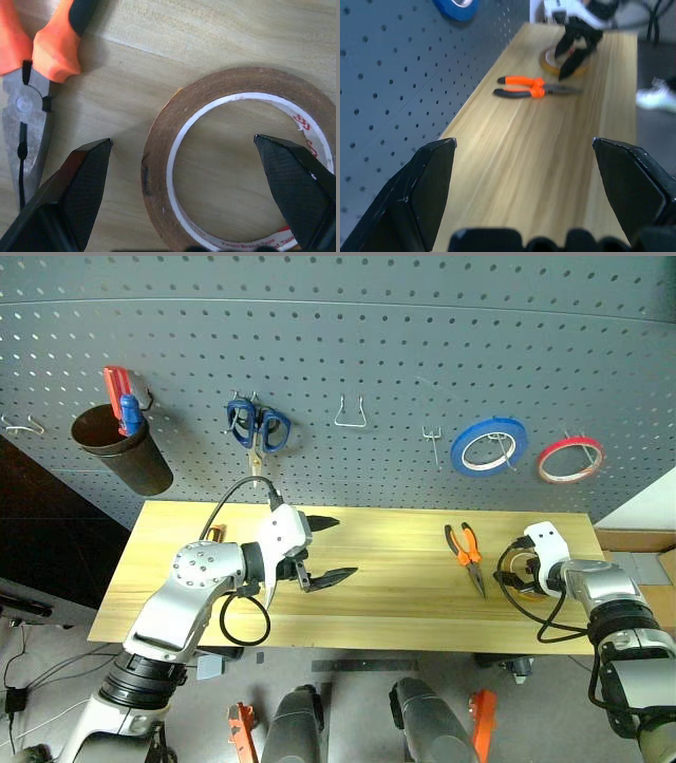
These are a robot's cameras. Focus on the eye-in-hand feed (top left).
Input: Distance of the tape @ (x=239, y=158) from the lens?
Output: around 0.11m
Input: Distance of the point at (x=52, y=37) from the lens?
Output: around 0.09m
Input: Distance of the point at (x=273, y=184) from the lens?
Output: around 0.09m
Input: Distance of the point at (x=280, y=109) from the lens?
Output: around 0.10m
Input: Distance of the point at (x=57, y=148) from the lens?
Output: around 0.10m
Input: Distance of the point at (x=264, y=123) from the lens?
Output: around 0.11m
